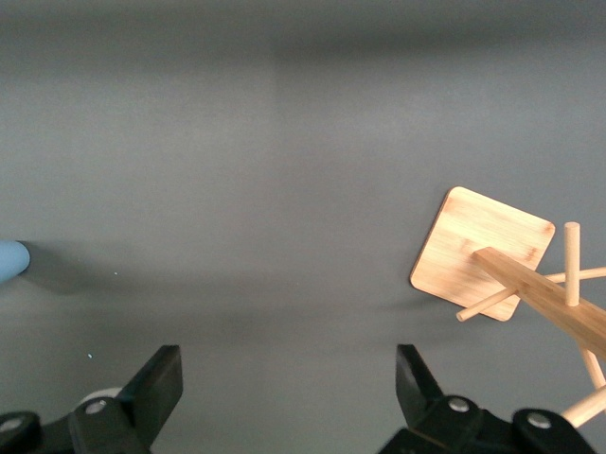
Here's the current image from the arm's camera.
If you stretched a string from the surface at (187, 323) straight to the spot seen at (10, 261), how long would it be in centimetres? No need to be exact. 28 cm
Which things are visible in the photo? Wooden stand with pegs, light blue rounded object, black gripper fingers
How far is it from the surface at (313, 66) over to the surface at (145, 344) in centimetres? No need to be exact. 51 cm
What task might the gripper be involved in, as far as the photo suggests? Possibly handling a mug on a rack, though unclear
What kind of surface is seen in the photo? A plain, smooth grey surface
